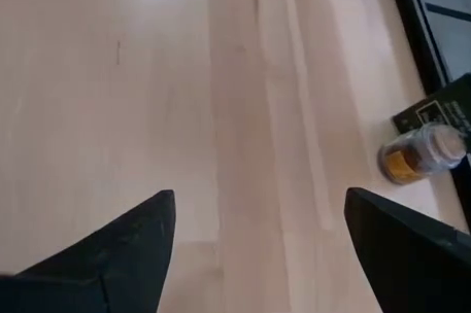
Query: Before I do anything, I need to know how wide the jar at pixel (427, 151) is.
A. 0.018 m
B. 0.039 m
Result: B
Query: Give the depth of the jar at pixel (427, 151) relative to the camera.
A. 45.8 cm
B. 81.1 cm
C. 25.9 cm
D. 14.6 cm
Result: C
